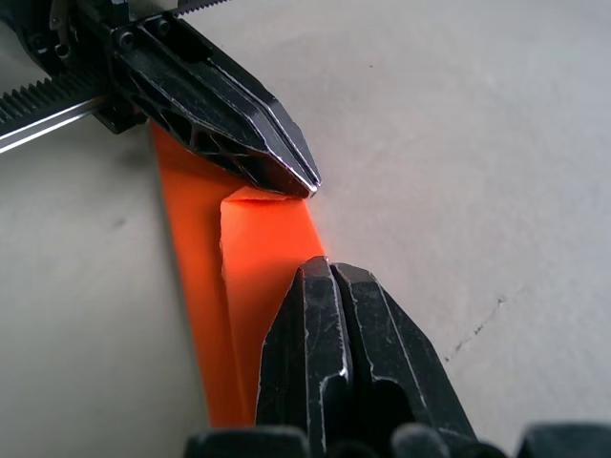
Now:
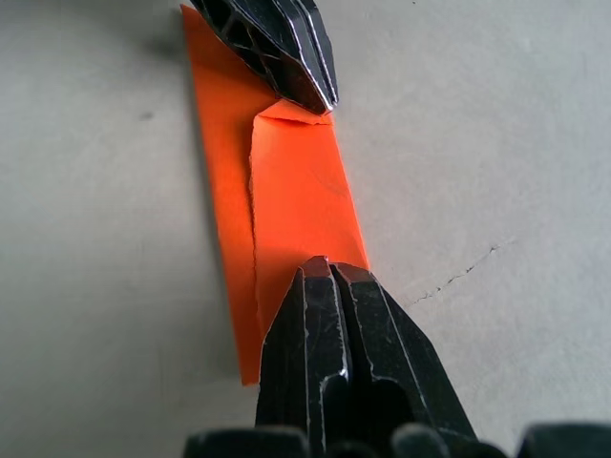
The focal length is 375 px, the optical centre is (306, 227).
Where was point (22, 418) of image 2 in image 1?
out of view
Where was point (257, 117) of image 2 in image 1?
[223, 203]
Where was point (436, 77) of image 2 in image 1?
[405, 132]
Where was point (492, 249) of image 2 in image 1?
[499, 302]
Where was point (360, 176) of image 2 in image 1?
[340, 247]
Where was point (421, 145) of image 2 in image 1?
[401, 202]
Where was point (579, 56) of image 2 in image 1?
[547, 85]
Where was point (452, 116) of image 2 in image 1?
[429, 167]
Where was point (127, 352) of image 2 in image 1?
out of view
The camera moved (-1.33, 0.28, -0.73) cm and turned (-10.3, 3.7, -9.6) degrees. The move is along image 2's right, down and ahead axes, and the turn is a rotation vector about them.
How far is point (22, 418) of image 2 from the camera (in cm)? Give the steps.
Same point in image 1: out of view, so can't triangulate
Depth by eye ≈ 8.5 cm
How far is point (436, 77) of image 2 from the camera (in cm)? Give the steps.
Same point in image 1: (405, 132)
Lens distortion: small
With the camera's turn undone = (405, 132) rotated by (10.3, -3.7, 9.6) degrees = (405, 76)
Disparity in x = 405 - 436 = -31 px
Pixels from centre = 405 - 306 = 99 px
Depth = (focal length · move right - pixels from centre · move ahead) / disparity = (375 · (-1.33) - 99 · (-0.73)) / (-31) = (-498.75 - (-72.27)) / (-31) = -426.48 / (-31) = 13.8 cm
